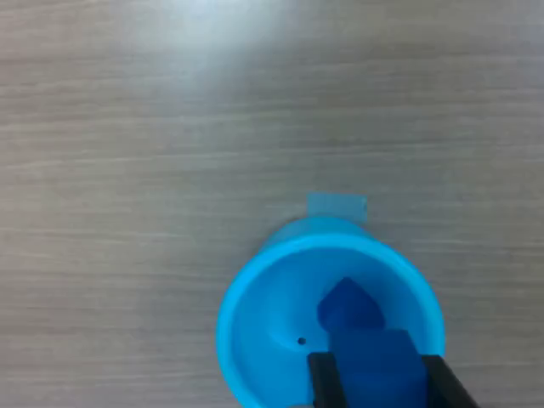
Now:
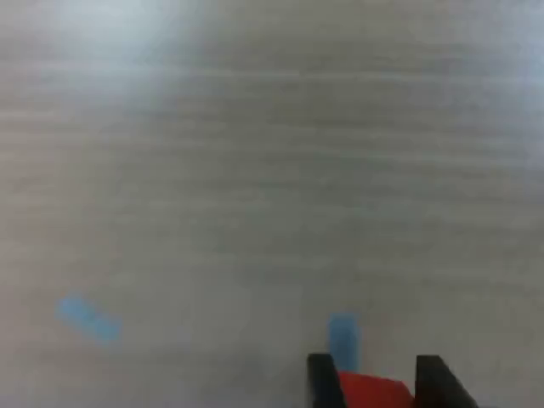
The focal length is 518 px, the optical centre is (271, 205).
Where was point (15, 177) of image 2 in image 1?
out of view
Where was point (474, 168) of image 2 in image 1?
out of view
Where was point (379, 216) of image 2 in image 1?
out of view
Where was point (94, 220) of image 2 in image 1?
out of view
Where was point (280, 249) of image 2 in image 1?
out of view
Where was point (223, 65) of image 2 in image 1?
out of view
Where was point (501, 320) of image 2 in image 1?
out of view
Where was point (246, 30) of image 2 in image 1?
out of view
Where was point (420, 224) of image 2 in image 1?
out of view
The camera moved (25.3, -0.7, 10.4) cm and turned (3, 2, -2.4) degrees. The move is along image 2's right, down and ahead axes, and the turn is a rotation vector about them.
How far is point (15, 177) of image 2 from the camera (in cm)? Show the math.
Same point in image 1: out of view, so can't triangulate
Estimated depth ≈ 18.2 cm
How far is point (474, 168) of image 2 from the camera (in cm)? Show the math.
Same point in image 1: out of view, so can't triangulate
Estimated depth ≈ 17.8 cm
